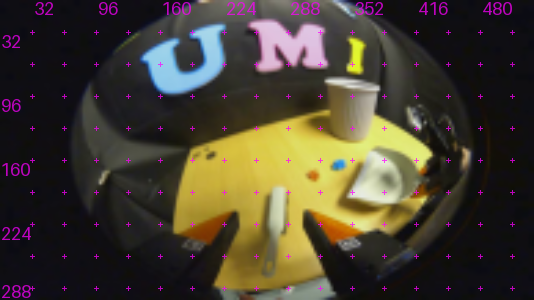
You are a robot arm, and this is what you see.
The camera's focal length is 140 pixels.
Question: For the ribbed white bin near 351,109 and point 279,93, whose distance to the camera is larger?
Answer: Point 279,93.

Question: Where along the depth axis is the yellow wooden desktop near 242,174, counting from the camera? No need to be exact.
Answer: 435mm.

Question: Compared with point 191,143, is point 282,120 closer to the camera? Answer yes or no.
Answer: No.

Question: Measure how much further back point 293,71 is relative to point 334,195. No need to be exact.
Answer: 158mm.

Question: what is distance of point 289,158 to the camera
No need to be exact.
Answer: 459mm.

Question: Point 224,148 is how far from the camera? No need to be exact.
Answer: 578mm.

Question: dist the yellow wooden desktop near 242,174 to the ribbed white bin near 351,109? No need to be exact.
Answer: 463mm.

